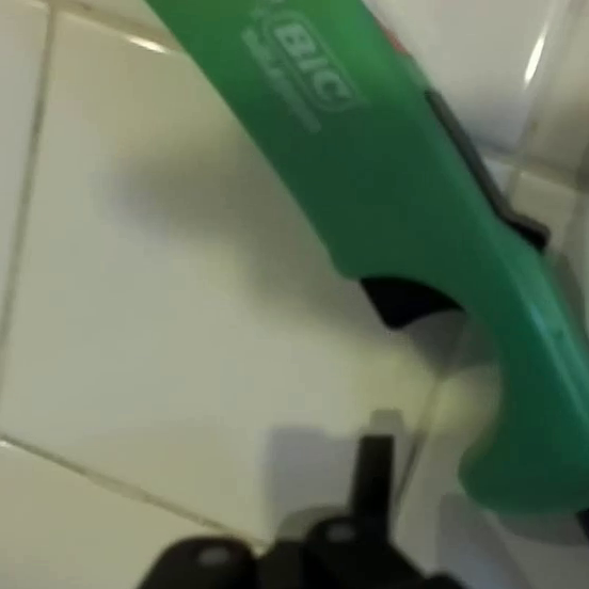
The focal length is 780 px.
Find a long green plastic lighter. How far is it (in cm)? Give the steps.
Location: (324, 92)
Opposite edges: (342, 274), (479, 186)
Size in the image = √((479 − 342)² + (274 − 186)²) = 163 px
Real size ≈ 3.3 cm
Distance from the camera = focal length × real size / size in the image = 780 × 3.3 / 163 = 15.8 cm
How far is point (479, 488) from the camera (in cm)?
16.7
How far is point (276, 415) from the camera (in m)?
0.19
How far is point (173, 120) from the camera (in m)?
0.18
